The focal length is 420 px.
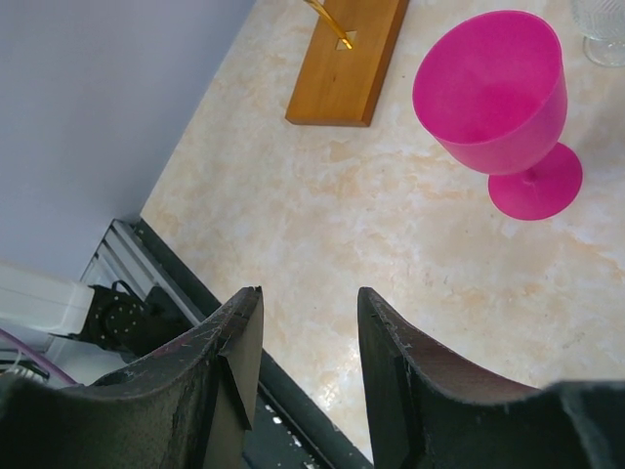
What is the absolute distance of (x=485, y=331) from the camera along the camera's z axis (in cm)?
35.4

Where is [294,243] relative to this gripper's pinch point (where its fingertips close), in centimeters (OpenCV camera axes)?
(-1.9, -1.0, 35.6)

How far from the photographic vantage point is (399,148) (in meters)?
0.453

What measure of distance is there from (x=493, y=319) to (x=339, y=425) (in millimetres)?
180

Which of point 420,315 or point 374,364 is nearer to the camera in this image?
point 374,364

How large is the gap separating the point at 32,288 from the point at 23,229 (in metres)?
0.322

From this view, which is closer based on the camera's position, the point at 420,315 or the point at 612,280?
the point at 612,280

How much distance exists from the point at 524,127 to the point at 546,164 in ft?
0.539

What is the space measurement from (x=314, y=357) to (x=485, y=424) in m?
0.418

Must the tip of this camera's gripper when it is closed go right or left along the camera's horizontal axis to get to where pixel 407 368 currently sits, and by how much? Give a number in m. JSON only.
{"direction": "right", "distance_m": 0.019}

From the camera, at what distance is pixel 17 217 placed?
66.1 cm

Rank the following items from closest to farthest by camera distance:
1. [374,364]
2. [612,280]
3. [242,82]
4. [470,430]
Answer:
[470,430], [374,364], [612,280], [242,82]

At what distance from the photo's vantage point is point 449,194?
0.406 m

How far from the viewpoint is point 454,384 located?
0.222 feet

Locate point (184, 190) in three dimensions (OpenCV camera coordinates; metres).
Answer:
(-0.202, -0.070, 0.669)

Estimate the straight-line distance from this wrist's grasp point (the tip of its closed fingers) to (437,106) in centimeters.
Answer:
17.9

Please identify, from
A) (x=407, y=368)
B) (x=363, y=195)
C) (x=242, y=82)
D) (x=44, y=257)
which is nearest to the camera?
(x=407, y=368)

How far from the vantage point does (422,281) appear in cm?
39.9

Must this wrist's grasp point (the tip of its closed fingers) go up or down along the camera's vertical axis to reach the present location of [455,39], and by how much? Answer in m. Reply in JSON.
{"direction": "up", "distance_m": 0.142}

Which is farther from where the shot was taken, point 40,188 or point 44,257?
point 44,257

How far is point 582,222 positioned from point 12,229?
2.505 feet

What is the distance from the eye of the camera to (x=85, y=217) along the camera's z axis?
730mm

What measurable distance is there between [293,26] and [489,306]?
1.577 feet

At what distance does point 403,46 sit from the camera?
0.487 metres

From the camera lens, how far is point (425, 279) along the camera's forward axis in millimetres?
397

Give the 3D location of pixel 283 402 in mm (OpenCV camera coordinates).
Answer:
(-31, 183, 461)

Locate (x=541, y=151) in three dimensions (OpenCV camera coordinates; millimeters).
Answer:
(139, -50, 252)
